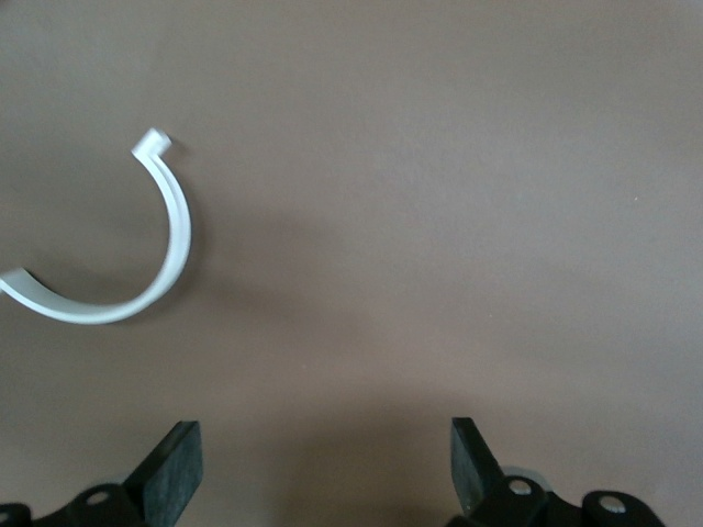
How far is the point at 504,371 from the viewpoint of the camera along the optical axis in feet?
1.298

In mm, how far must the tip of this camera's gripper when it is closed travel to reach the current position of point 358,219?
224

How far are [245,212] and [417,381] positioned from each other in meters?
0.216

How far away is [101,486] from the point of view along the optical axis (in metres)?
0.107

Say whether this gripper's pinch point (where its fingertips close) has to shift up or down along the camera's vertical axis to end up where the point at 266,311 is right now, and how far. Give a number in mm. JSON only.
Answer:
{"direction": "up", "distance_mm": 25}

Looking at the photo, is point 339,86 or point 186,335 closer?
point 339,86

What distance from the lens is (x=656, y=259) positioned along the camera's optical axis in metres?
0.383

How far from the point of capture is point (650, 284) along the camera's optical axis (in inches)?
15.25

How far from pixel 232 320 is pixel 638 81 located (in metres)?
0.400

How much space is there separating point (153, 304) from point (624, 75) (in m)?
0.444

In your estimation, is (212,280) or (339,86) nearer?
(339,86)

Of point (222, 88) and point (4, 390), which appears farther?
point (4, 390)

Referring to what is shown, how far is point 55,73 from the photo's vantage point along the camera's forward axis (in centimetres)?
32.8

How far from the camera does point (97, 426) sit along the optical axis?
38.5cm

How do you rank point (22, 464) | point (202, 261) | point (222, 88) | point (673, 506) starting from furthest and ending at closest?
1. point (673, 506)
2. point (22, 464)
3. point (202, 261)
4. point (222, 88)

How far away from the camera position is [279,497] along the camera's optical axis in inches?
16.10

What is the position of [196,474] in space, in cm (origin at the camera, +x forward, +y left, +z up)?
(14.6, 5.5, -7.1)

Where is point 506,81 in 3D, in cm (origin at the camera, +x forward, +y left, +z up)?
(34.8, -12.5, 15.4)

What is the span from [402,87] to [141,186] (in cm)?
22.9

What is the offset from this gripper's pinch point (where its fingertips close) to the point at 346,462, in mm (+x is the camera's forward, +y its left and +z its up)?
(241, -2, -124)

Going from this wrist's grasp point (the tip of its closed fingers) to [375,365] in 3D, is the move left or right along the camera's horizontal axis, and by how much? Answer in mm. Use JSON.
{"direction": "right", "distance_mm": 29}

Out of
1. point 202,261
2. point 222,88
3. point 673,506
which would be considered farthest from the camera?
point 673,506

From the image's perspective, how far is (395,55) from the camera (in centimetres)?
34.0

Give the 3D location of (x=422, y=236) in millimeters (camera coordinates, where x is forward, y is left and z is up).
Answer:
(368, -58, 27)

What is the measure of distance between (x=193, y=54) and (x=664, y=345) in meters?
0.488

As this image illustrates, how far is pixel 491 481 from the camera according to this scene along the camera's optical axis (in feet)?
0.368
